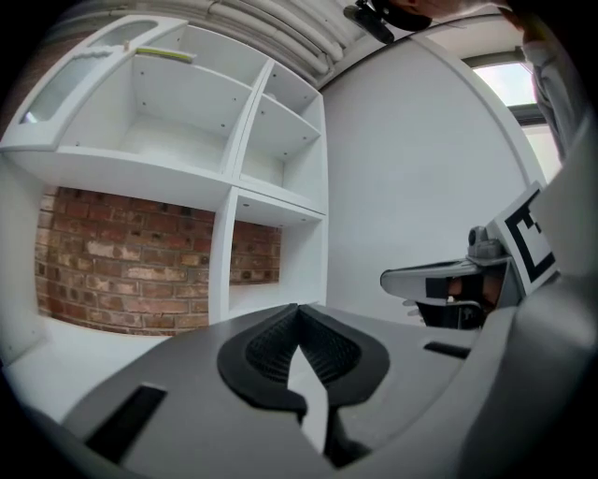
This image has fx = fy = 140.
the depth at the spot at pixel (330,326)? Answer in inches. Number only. 2.8
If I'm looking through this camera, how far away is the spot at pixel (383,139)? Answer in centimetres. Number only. 62.3
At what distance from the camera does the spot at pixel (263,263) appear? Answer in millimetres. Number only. 633
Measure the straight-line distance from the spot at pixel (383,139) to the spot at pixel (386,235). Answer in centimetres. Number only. 53.6
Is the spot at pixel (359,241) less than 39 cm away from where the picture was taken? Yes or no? no
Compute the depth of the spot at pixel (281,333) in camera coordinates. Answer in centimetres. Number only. 8.1
